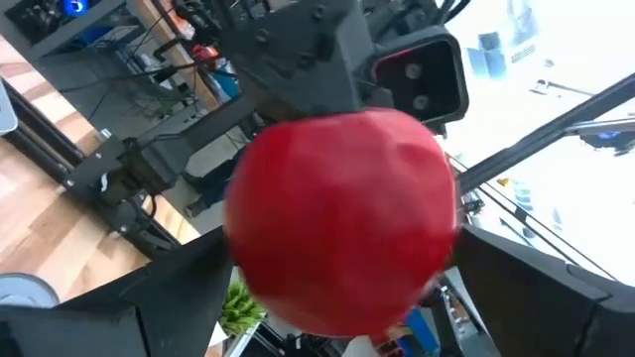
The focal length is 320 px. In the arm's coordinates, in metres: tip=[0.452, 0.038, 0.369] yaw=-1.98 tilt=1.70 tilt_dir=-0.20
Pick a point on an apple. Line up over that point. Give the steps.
Apple: at (341, 218)
Going straight down, the gripper lands: below the picture
Offset right in the picture ≈ -0.013 m
Offset up in the picture ≈ -0.032 m (measured parallel to the ground, though from here the point appears above the landing spot)
Picture right, in the arm's axes = (cos(yaw), sin(yaw)) = (cos(-1.98), sin(-1.98)) = (-0.398, -0.917)
Picture up, in the arm's axes = (-sin(yaw), cos(yaw)) = (0.917, -0.398)
Move = offset right × picture right + offset up × picture up = -0.013 × (-0.398, -0.917) + (-0.032) × (0.917, -0.398) = (-0.024, 0.025) m
New position = tip + move = (0.452, 0.038) + (-0.024, 0.025) = (0.428, 0.063) m
Length of the move = √((-0.024)² + 0.025²) = 0.035 m
Lined up before the move (within 0.02 m)? 0.035 ≥ 0.02, so no
